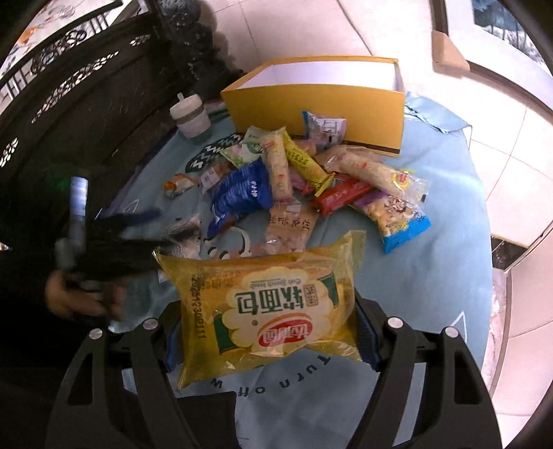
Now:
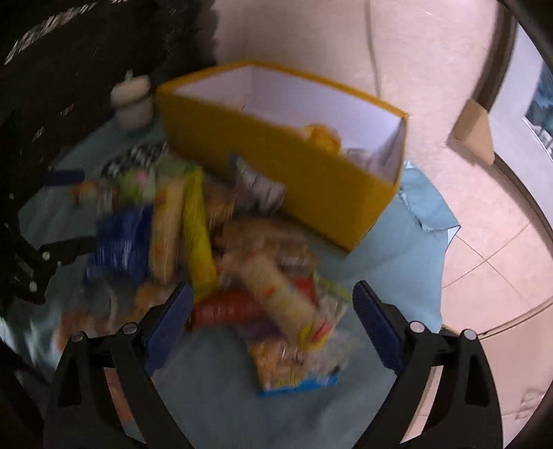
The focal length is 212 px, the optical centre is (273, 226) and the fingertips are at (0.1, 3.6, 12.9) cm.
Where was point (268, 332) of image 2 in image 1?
[372, 198]
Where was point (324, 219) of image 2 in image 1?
[374, 132]
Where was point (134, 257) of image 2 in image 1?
[261, 189]
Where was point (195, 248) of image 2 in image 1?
[307, 164]
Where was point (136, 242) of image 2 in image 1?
[258, 181]
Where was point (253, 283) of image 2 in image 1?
[352, 164]
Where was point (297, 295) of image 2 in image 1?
[380, 164]
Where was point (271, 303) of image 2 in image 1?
[367, 172]
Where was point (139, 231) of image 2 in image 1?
[257, 175]
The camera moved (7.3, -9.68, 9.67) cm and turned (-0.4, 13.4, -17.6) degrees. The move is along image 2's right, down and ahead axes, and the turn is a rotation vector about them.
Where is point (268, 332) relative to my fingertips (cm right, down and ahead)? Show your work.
Match in image 1: (372, 198)
Lens distortion: too large to triangulate
Estimated depth ≈ 16.0 cm
Right of the camera ≈ -0.4 cm
Down from the camera ≈ 8.8 cm
From the fingertips = (right, down, depth) − fingertips = (-0.4, 8.8, 16.0) − (0.1, 3.6, 12.9) = (-0.5, 5.2, 3.1) cm
Would the fingertips close on that exact spot? no
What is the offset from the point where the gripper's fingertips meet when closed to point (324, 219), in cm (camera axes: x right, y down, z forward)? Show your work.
Match in image 1: (374, 132)
Lens distortion: too large to triangulate
Estimated depth ≈ 21.4 cm
Right of the camera = (x − centre x) × depth / focal length = (324 − 273) × 21.4 / 212 = 5.1 cm
Down from the camera = (y − centre y) × depth / focal length = (219 − 226) × 21.4 / 212 = -0.7 cm
From the fingertips = (right, down, depth) − fingertips = (5.1, -0.7, 21.4) − (0.1, 3.6, 12.9) = (5.0, -4.3, 8.5) cm
Would the fingertips close on that exact spot? no
